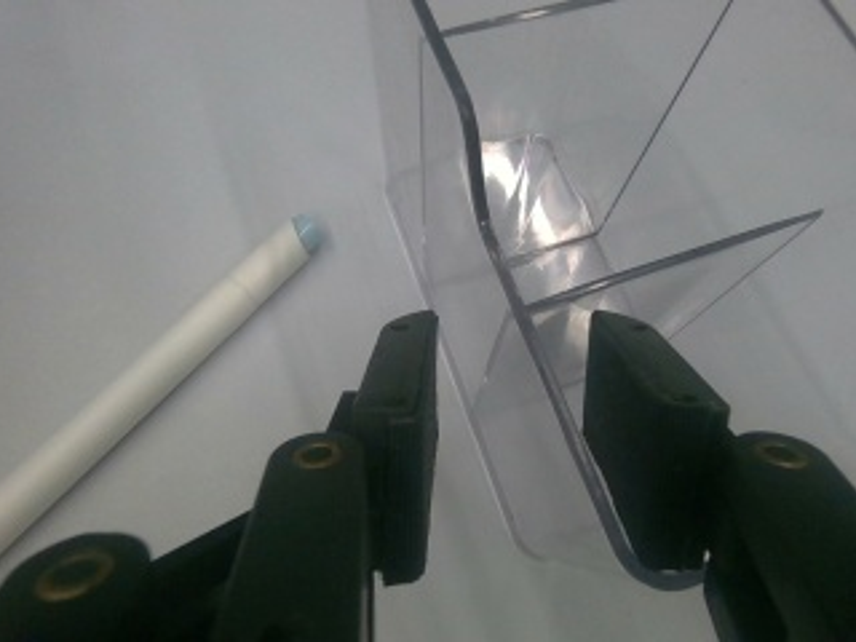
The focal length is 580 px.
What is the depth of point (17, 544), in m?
0.147
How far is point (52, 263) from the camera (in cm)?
17.4
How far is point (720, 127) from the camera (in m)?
0.211
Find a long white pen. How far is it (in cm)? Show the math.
Pixel: (97, 442)
Endpoints: (81, 410), (114, 445)
Span in pixels = √((114 - 81)² + (445 - 410)²) = 48 px
True span ≈ 1.2 cm
Distance = focal length · true span / span in pixels = 580 · 1.2 / 48 = 14.5 cm
